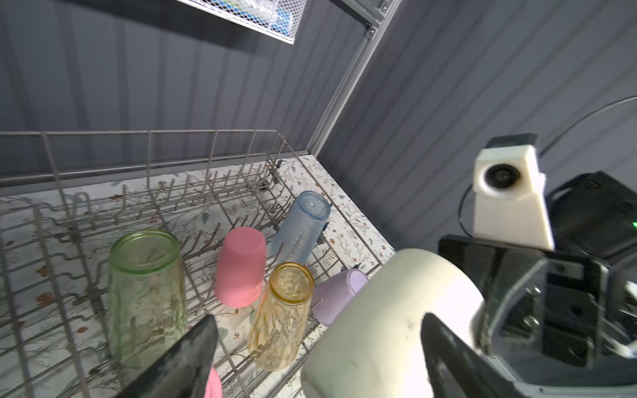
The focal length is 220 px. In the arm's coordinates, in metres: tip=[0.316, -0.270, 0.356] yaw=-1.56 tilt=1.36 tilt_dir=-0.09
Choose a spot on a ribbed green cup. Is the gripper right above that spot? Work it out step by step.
Ribbed green cup: pixel (144, 293)
Spot straight below the gripper: below the image
Offset right in the image ≈ -0.108 m
Offset up in the image ≈ 0.078 m
Image right, in the arm's axes = (cos(yaw), sin(yaw)) = (cos(-1.56), sin(-1.56)) = (0.011, -1.000)
Image up, in the arm's axes = (-sin(yaw), cos(yaw)) = (1.000, 0.011)
Move = offset right × image right + offset up × image up = -0.108 × (0.011, -1.000) + 0.078 × (1.000, 0.011) = (0.077, 0.109) m
New position = tip + move = (0.316, -0.270) + (0.077, 0.109) = (0.393, -0.161) m
Distance to move = √(0.077² + 0.109²) = 0.133 m
Lined up (within 0.02 m)? 0.133 ≥ 0.02, so no
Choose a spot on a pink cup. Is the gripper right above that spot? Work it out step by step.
Pink cup: pixel (241, 272)
Spot straight below the gripper: below the image
Offset right in the image ≈ -0.018 m
Offset up in the image ≈ 0.148 m
Image right, in the arm's axes = (cos(yaw), sin(yaw)) = (cos(-1.56), sin(-1.56)) = (0.011, -1.000)
Image up, in the arm's axes = (-sin(yaw), cos(yaw)) = (1.000, 0.011)
Move = offset right × image right + offset up × image up = -0.018 × (0.011, -1.000) + 0.148 × (1.000, 0.011) = (0.148, 0.020) m
New position = tip + move = (0.316, -0.270) + (0.148, 0.020) = (0.464, -0.250) m
Distance to move = √(0.148² + 0.020²) = 0.149 m
Lined up (within 0.02 m)? 0.149 ≥ 0.02, so no
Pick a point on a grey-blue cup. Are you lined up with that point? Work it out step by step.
Grey-blue cup: pixel (303, 224)
Spot straight below the gripper: below the image
Offset right in the image ≈ 0.059 m
Offset up in the image ≈ 0.237 m
Image right, in the arm's axes = (cos(yaw), sin(yaw)) = (cos(-1.56), sin(-1.56)) = (0.011, -1.000)
Image up, in the arm's axes = (-sin(yaw), cos(yaw)) = (1.000, 0.011)
Move = offset right × image right + offset up × image up = 0.059 × (0.011, -1.000) + 0.237 × (1.000, 0.011) = (0.238, -0.056) m
New position = tip + move = (0.316, -0.270) + (0.238, -0.056) = (0.554, -0.326) m
Distance to move = √(0.238² + (-0.056)²) = 0.244 m
Lined up (within 0.02 m)? 0.244 ≥ 0.02, so no
